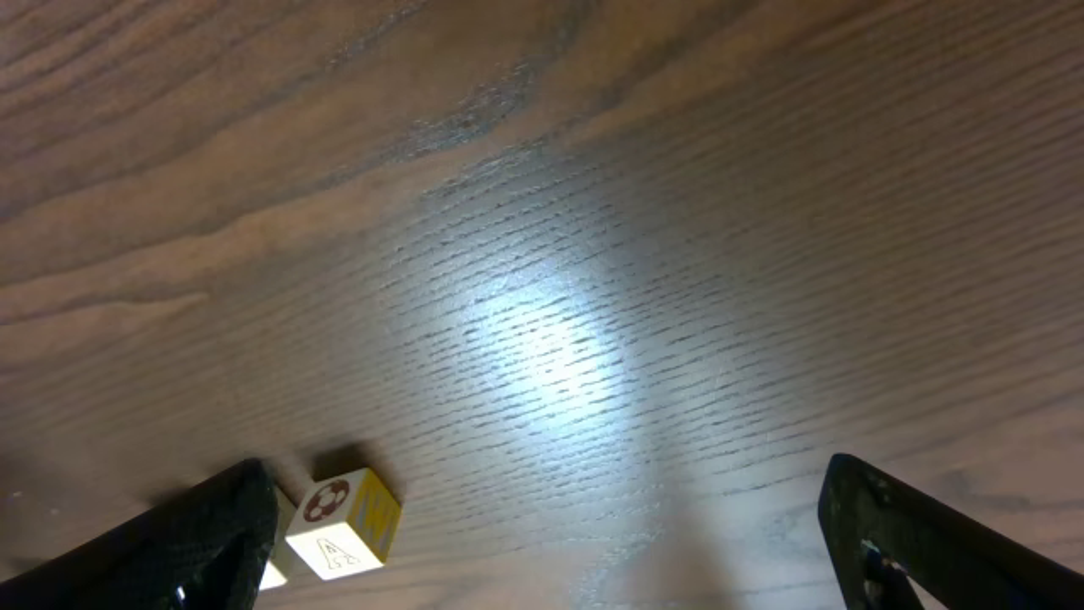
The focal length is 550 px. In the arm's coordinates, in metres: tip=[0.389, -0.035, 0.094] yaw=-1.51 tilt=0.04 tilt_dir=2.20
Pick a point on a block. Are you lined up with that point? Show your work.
Block: at (341, 534)
Going straight down, the gripper lands at: (550, 271)
Error right in the image ≈ -0.079 m
Error up in the image ≈ -0.104 m
Image right, in the arm's axes = (cos(yaw), sin(yaw)) = (cos(-1.51), sin(-1.51)) = (0.061, -0.998)
Image up, in the arm's axes = (-sin(yaw), cos(yaw)) = (0.998, 0.061)
Move = error right × image right + error up × image up = -0.079 × (0.061, -0.998) + (-0.104) × (0.998, 0.061) = (-0.109, 0.072) m
Target = tip + move = (0.389, -0.035) + (-0.109, 0.072) = (0.280, 0.037) m
Length of the move = √((-0.109)² + 0.072²) = 0.131 m
Lined up (within 0.02 m)? 0.131 ≥ 0.02, so no
